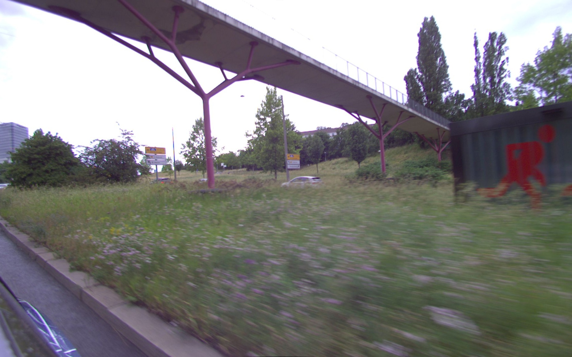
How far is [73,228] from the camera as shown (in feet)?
23.8

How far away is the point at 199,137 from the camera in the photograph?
178 ft

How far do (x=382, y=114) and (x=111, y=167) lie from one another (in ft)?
84.5

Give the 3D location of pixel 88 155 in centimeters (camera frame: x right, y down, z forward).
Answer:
(-1656, -183, 2555)

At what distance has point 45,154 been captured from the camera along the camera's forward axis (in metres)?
23.1

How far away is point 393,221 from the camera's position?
4827 millimetres

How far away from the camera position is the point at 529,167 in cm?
740

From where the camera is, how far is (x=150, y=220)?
25.8ft

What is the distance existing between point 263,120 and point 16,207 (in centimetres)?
2950

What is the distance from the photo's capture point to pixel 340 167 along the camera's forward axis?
59.6 meters

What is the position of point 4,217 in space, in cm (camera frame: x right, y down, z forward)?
(-1076, 151, 1156)

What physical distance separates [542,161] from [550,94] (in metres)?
23.7

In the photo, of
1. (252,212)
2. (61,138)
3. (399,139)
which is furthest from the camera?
(399,139)

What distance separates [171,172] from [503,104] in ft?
210

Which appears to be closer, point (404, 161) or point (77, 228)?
point (77, 228)

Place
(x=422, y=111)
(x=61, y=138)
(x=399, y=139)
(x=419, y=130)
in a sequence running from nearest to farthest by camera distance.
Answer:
(x=61, y=138) → (x=422, y=111) → (x=419, y=130) → (x=399, y=139)

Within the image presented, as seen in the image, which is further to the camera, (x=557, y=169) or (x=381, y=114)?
(x=381, y=114)

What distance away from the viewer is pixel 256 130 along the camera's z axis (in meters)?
40.2

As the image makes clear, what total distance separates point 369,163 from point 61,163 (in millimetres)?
49209

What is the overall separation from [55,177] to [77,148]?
15.2 feet

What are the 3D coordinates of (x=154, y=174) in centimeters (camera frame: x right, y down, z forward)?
(-1223, -28, 2852)

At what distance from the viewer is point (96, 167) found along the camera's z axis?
2613 centimetres

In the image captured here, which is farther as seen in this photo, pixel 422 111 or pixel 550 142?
pixel 422 111
